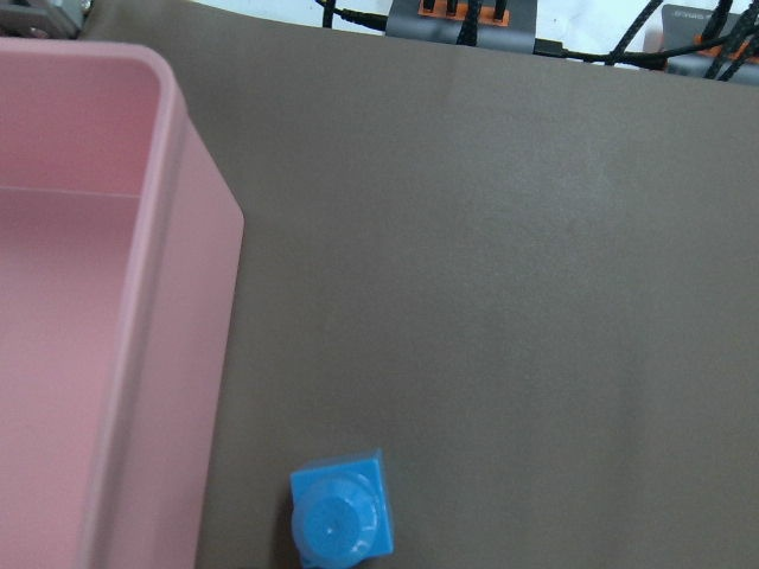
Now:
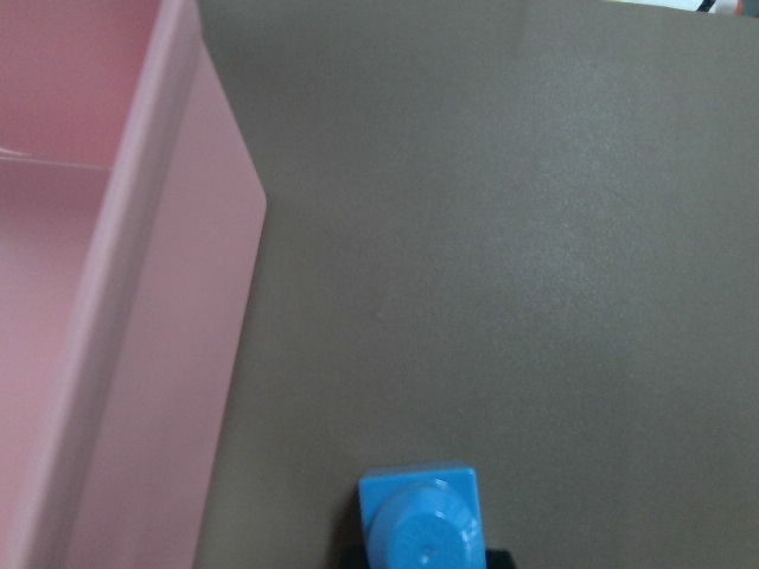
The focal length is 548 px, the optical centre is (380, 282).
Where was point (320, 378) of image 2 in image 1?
[274, 379]
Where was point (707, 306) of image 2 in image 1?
[591, 321]
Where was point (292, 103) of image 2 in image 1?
[253, 142]
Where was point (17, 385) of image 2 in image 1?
[19, 384]
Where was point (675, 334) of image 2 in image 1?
[564, 344]
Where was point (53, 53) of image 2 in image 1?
[48, 120]
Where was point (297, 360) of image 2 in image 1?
[254, 364]
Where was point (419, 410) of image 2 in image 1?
[354, 406]
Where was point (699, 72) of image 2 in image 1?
[598, 120]
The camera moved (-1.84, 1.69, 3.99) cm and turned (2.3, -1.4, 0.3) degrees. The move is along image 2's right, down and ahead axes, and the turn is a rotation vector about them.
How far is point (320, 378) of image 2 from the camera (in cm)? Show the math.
In image 1: (274, 379)
Lens distortion: small
Corrected for the turn = (274, 379) rotated by (-2.3, 1.4, -0.3) degrees = (288, 402)
Disparity in x = 288 - 320 = -32 px
Pixels from centre = 288 - 380 = -92 px
Depth = (focal length * move right - pixels from centre * move ahead) / disparity = (548 * (-1.84) - (-92) * 3.99) / (-32) = (-1008.32 - (-367.08)) / (-32) = -641.24 / (-32) = 20.0 cm
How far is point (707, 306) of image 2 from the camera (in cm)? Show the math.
In image 1: (591, 321)
Lens distortion: small
Corrected for the turn = (591, 321) rotated by (-2.3, 1.4, -0.3) degrees = (608, 343)
Disparity in x = 608 - 707 = -99 px
Pixels from centre = 608 - 380 = 228 px
Depth = (focal length * move right - pixels from centre * move ahead) / disparity = (548 * (-1.84) - 228 * 3.99) / (-99) = (-1008.32 - 909.72) / (-99) = -1918.04 / (-99) = 19.4 cm
